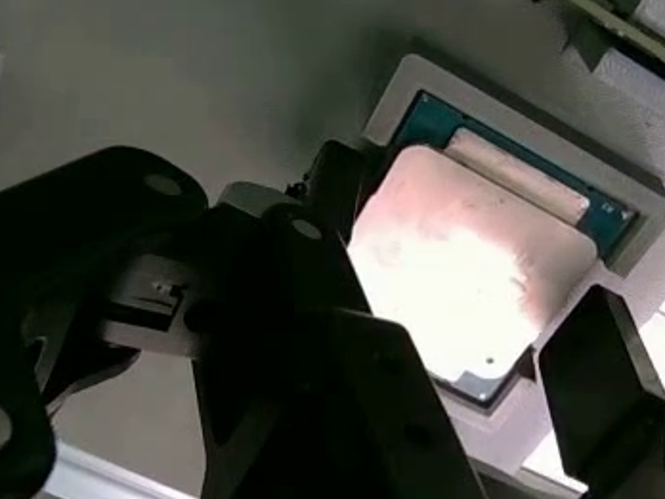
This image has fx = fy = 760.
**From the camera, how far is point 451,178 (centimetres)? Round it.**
Approx. 14 cm

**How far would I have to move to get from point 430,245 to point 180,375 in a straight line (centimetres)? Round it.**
Approx. 8 cm

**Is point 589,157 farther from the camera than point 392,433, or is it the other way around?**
Point 589,157

